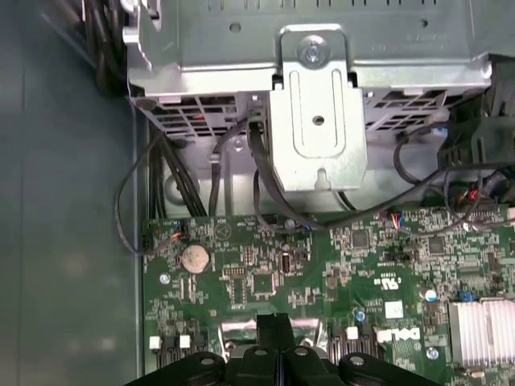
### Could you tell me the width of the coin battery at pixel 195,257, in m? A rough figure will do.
0.02m

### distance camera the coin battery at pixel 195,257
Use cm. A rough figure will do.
23cm

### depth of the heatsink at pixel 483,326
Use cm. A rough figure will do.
23cm

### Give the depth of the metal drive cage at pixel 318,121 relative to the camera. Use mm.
164mm

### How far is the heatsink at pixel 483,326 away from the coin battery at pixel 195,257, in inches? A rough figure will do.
8in

